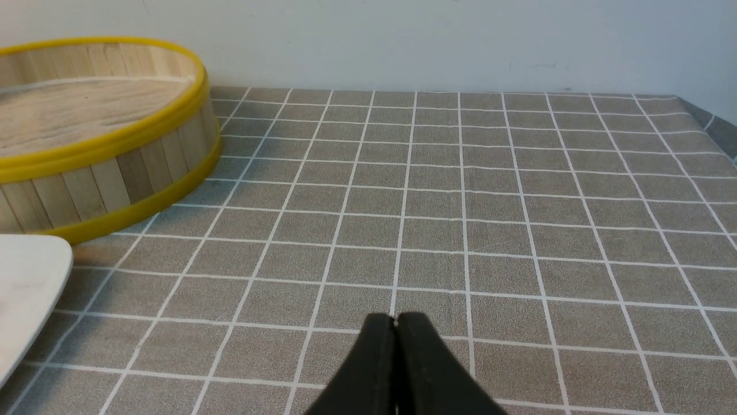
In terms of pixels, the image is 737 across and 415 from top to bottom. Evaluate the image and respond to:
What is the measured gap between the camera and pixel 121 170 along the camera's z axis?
374mm

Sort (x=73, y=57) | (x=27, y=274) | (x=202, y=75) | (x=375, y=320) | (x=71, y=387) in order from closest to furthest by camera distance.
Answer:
(x=375, y=320) → (x=71, y=387) → (x=27, y=274) → (x=202, y=75) → (x=73, y=57)

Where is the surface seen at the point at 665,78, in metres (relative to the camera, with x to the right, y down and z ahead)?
(0.307, -0.148, 0.564)

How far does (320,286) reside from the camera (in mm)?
342

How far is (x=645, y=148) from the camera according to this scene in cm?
48.4

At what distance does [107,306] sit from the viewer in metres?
0.329

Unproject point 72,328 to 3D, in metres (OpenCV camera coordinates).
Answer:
(-0.184, 0.067, 0.314)

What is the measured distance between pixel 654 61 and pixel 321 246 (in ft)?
1.380

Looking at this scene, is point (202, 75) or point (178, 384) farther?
point (202, 75)

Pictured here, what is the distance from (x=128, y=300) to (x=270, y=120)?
0.847 feet

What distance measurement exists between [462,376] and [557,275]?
28.1 centimetres

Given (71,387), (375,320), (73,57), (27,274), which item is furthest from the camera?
(73,57)

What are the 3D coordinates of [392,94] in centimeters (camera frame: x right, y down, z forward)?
(1.4, -13.7, 58.6)

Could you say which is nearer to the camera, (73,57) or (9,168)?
(9,168)

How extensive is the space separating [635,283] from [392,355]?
0.297 metres

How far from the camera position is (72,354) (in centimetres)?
29.9

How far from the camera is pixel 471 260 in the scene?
360 mm

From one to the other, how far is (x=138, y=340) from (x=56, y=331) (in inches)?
2.05

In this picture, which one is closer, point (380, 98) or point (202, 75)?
point (202, 75)

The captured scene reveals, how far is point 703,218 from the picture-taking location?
398mm

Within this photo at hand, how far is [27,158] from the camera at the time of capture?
1.113 ft

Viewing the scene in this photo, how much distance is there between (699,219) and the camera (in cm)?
39.6

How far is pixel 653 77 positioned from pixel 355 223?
38.8cm
